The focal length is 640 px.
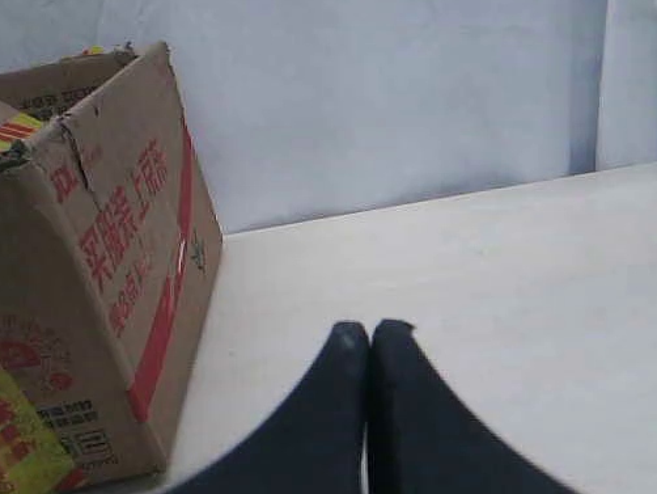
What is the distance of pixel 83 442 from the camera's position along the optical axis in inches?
14.32

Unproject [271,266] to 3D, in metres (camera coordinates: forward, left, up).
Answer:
(0.603, 0.053, -0.018)

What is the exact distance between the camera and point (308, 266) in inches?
23.29

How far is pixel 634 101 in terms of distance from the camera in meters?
0.64

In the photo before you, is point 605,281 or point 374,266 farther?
point 374,266

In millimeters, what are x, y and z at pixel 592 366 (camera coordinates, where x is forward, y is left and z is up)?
(402, -164, -74)

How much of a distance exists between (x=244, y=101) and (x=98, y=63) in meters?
0.15

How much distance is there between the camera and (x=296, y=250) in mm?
623

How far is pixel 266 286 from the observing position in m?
0.57

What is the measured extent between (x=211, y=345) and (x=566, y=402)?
26.1 centimetres

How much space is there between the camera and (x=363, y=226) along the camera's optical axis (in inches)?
25.54

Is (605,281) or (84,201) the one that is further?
(605,281)

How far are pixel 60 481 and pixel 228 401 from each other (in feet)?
0.35

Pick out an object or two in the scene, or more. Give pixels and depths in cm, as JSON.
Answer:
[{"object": "taped box", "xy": [94, 257], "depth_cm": 33.1}]

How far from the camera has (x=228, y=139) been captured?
65.7 centimetres

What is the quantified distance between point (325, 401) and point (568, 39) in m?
0.63

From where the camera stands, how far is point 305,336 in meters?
0.49

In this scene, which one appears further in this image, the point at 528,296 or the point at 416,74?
the point at 416,74
